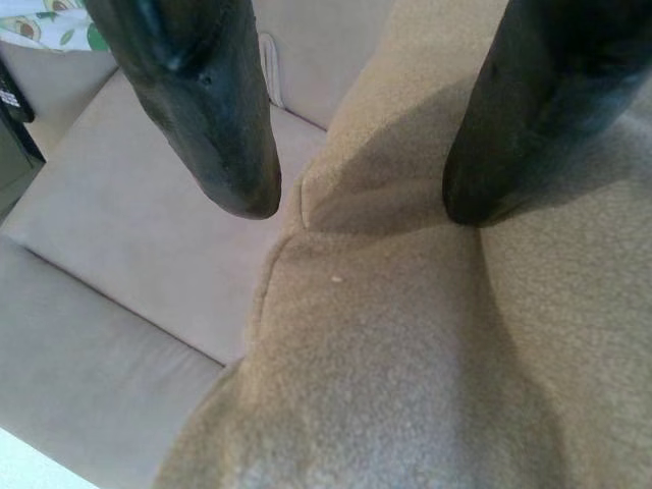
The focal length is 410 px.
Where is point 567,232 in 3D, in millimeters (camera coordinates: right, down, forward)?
(48, -4, 79)

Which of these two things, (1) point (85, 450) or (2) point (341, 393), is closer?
(2) point (341, 393)

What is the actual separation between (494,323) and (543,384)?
0.014 m

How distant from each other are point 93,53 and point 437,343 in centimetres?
76.2

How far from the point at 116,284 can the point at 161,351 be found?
0.118 metres

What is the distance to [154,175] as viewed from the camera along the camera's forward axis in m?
0.596

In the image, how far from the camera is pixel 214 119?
0.061m

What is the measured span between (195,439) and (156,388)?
1.729 ft

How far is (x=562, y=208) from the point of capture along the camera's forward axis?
3.23 inches

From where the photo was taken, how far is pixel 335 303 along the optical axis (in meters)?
0.077

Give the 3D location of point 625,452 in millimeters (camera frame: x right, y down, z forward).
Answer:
(48, 33, 65)

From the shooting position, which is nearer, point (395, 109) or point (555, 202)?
point (555, 202)

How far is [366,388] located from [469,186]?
0.047 meters

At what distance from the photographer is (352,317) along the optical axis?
0.074 meters

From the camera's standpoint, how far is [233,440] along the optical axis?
63 millimetres

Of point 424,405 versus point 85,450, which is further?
point 85,450

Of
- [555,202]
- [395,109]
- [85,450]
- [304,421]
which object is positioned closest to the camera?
[304,421]

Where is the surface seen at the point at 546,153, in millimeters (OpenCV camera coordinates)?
(36, -16, 66)

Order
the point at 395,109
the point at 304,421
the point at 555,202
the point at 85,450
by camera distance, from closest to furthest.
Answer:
the point at 304,421 → the point at 555,202 → the point at 395,109 → the point at 85,450

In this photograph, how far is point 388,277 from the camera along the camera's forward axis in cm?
8.2

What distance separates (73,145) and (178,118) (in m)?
0.667

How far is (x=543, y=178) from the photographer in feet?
0.240

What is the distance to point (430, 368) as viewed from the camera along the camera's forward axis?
2.76 inches
